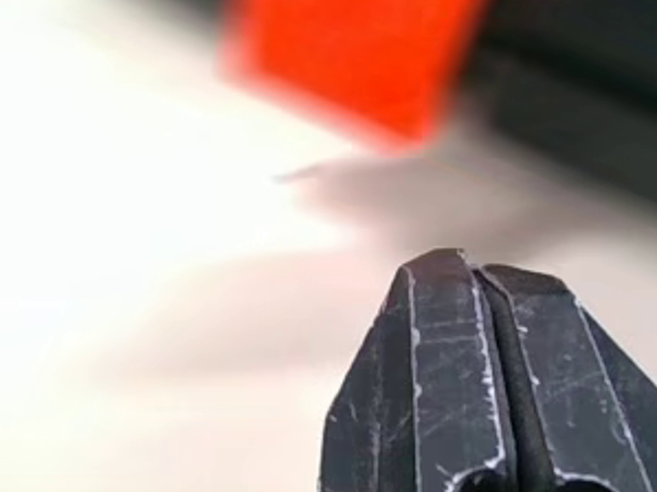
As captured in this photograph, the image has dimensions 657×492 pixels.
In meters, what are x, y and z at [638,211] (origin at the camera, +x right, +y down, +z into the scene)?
(0.051, -0.006, 0.139)

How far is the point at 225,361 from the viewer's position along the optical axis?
0.125 meters

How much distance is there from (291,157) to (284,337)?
31mm

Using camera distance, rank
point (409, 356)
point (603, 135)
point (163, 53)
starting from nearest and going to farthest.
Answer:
point (409, 356), point (603, 135), point (163, 53)

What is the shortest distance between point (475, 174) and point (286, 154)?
31 mm

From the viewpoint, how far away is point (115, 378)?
0.405ft

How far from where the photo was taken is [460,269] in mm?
84

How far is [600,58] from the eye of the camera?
11.4 centimetres

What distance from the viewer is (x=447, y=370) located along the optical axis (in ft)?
0.228

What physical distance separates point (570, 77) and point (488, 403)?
66 millimetres

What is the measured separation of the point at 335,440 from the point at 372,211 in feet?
0.234

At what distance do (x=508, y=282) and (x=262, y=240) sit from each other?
58 mm

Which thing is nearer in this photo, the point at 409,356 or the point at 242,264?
the point at 409,356

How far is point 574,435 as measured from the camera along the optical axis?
6.3 cm

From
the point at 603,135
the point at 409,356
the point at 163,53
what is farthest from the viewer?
the point at 163,53

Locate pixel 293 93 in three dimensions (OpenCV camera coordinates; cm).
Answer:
(-0.4, -2.0, 11.6)

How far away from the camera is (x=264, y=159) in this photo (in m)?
0.141

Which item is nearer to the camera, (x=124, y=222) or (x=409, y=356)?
(x=409, y=356)

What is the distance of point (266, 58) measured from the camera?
0.377 ft

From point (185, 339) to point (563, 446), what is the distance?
74mm

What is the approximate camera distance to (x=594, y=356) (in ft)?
0.231

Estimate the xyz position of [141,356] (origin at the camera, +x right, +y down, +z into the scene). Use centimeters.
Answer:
(-2.6, 1.5, 12.5)
